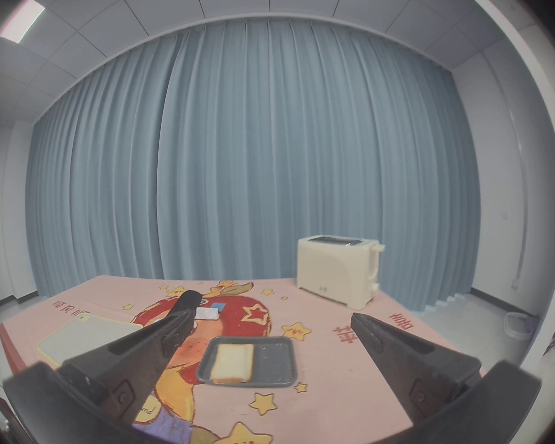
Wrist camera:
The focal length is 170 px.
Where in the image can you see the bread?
[234, 363]
